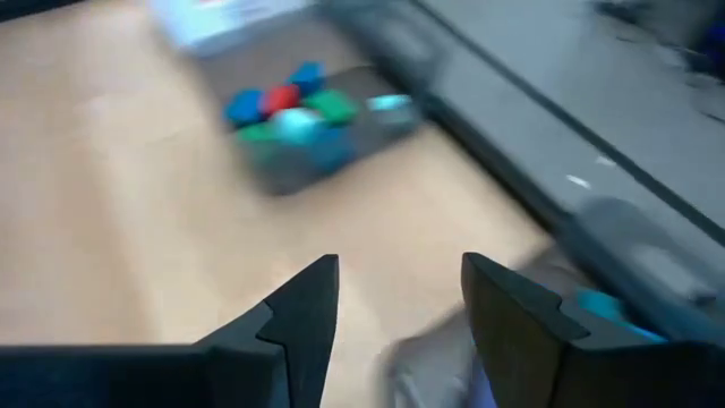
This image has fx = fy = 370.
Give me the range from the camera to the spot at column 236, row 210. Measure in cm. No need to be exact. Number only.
32
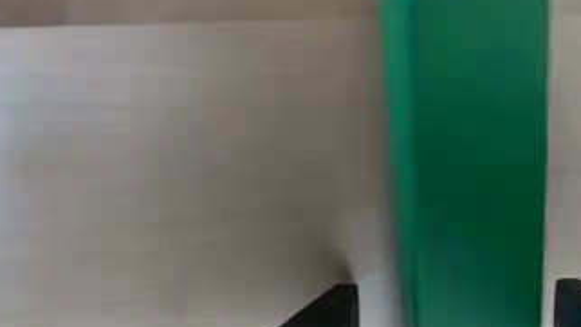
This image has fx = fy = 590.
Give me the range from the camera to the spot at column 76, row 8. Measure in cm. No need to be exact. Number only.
9
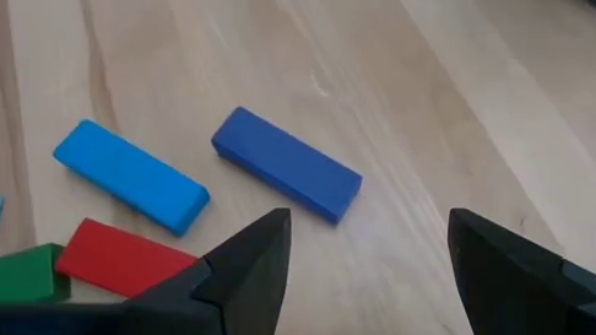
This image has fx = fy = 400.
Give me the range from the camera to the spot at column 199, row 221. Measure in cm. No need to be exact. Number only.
20
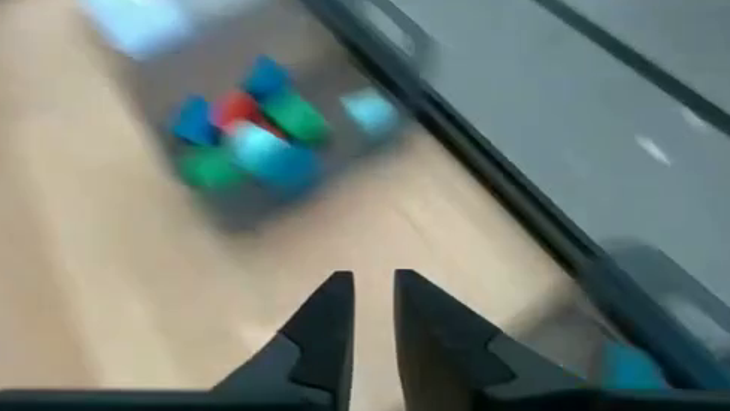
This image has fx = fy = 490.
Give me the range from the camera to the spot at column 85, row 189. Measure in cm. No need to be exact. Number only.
37
